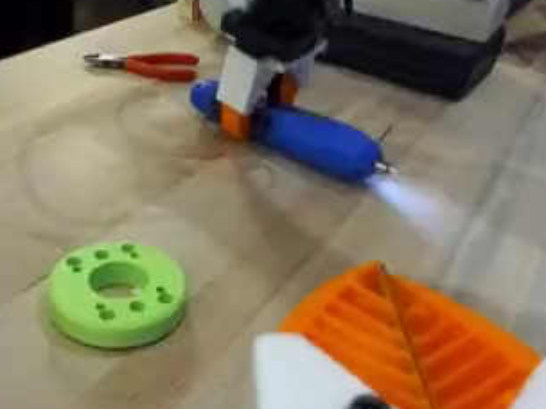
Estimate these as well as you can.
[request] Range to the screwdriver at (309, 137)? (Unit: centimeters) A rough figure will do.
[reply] 59 centimeters
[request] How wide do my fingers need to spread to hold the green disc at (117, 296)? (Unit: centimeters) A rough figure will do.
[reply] 8 centimeters
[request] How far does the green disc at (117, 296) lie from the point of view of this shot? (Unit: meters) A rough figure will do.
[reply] 0.43 meters
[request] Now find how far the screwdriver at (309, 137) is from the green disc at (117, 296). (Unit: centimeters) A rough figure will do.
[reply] 25 centimeters
